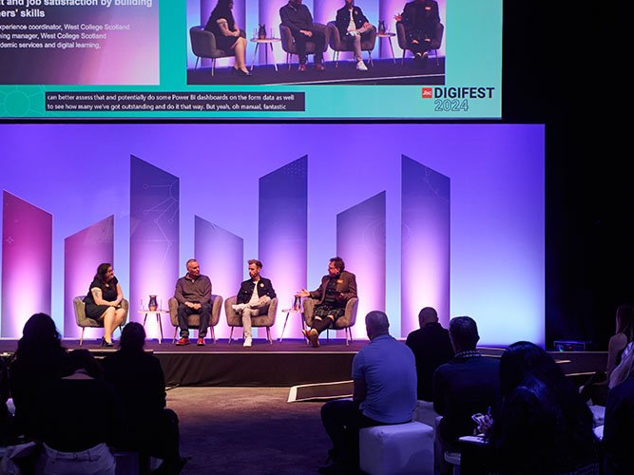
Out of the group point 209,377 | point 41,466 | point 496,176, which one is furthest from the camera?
point 496,176

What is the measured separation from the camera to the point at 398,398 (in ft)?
17.3

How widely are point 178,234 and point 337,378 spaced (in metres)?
2.49

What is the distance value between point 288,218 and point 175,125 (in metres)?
1.49

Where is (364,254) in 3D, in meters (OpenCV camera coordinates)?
(0.48, 0.17, 9.99)

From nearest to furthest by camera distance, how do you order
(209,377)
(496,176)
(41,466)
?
(41,466)
(209,377)
(496,176)

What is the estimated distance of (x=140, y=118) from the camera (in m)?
9.18

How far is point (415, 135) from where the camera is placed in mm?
10004

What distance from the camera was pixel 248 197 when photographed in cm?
997

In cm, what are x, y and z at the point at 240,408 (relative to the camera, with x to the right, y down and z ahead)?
(-58, 130, 746)

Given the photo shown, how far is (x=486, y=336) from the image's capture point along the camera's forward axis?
1007cm

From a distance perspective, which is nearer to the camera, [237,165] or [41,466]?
[41,466]

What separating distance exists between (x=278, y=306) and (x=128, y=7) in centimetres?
329

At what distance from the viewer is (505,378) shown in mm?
3188

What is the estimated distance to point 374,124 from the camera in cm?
999

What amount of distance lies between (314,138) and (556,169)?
2.53 m

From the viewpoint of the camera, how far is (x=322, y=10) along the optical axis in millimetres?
9340

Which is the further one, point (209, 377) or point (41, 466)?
point (209, 377)

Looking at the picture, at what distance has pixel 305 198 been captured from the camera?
32.8ft

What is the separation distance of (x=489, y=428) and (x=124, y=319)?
6.19 m

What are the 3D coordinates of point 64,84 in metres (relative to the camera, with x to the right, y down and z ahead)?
(-2.38, -1.45, 9.09)

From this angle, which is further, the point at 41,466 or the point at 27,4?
the point at 27,4

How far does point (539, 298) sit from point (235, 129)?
355 cm
